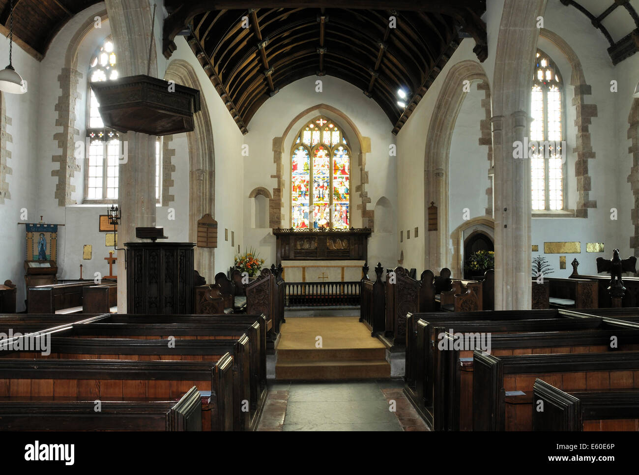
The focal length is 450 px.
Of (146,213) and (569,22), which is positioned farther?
(569,22)

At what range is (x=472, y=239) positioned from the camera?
1020 cm

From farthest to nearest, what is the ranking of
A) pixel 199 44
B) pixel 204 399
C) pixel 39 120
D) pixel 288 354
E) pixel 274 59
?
1. pixel 274 59
2. pixel 39 120
3. pixel 199 44
4. pixel 288 354
5. pixel 204 399

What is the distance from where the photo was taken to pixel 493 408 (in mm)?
2309

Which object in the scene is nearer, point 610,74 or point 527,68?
point 527,68

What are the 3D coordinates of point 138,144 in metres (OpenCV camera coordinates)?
(-2.32, -1.20, 5.82)

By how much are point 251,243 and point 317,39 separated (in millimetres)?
5634

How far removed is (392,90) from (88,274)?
333 inches

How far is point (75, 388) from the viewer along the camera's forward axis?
214 centimetres

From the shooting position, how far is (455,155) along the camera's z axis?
1011 cm

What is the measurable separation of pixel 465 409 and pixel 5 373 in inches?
102

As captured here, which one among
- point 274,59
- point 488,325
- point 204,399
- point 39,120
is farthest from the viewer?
point 274,59

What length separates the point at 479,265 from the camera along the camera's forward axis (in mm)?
9875

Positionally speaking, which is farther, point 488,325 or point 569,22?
point 569,22

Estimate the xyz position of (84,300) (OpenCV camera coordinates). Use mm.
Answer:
(-3131, 843, 6047)

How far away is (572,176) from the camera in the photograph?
34.0ft

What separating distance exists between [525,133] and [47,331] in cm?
587

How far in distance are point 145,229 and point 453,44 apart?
616cm

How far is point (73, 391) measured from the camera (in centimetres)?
213

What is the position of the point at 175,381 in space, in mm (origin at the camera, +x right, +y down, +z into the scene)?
(-666, 664, 2094)

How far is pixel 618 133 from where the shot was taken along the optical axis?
10086 millimetres

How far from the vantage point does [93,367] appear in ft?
6.77

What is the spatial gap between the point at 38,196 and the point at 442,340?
9.29 m
